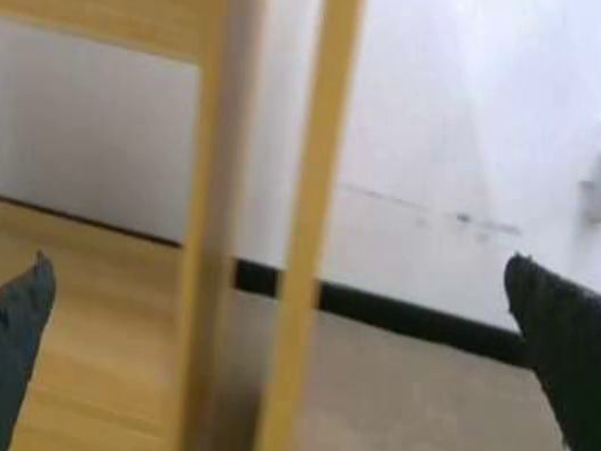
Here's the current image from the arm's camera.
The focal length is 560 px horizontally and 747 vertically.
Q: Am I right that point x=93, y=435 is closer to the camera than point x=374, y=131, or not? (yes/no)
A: Yes.
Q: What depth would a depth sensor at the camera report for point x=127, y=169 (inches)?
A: 41.1 inches.
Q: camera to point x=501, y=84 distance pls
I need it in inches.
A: 39.4 inches.
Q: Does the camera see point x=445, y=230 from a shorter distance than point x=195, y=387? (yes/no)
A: No.
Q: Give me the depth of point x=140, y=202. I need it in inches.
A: 41.6 inches.
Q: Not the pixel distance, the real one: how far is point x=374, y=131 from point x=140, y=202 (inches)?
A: 17.8 inches.
